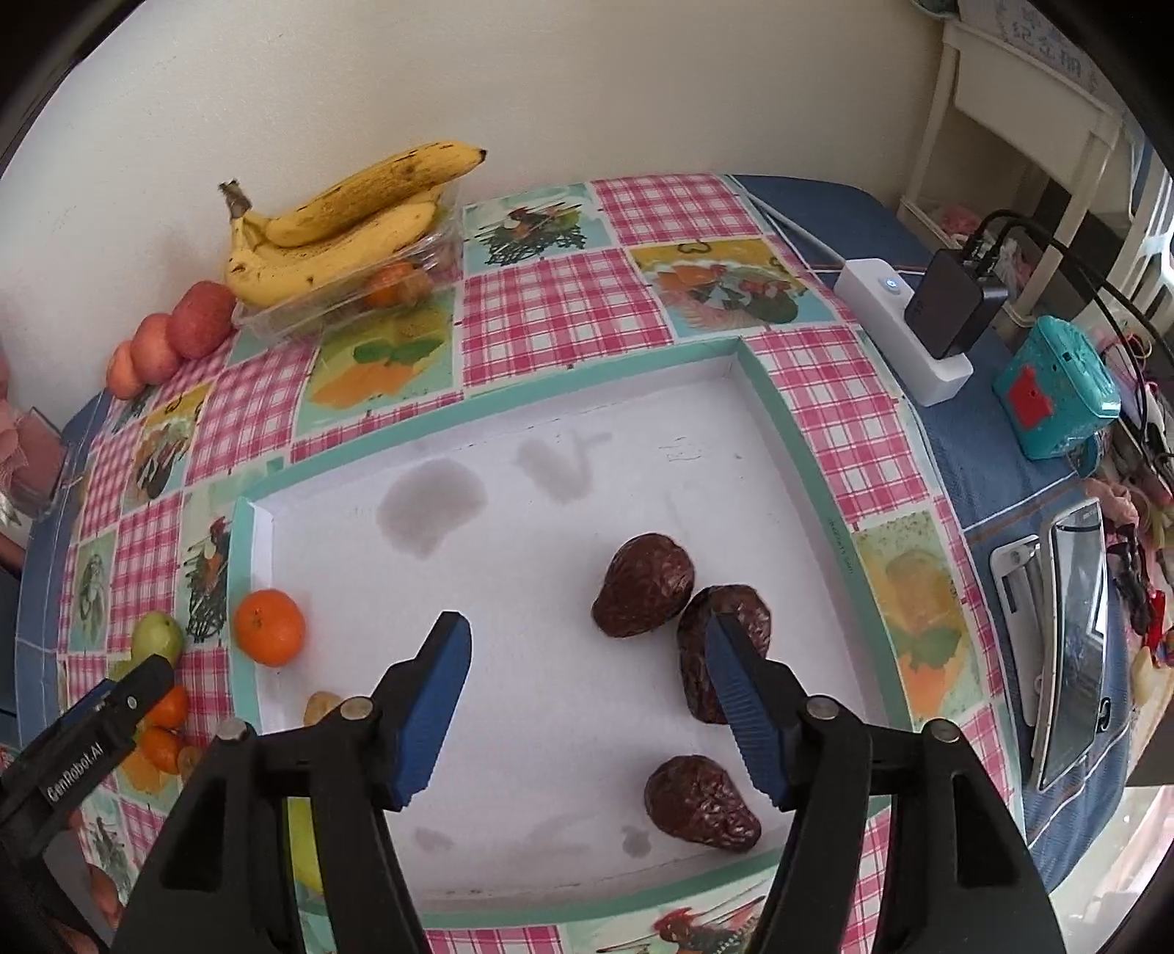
Set the gripper width for the brown wrinkled fruit at <646, 588>: how wide is it (cm)? 3.3cm.
From where this photo was taken, how far away is the white power strip (cm)? 23.2cm.
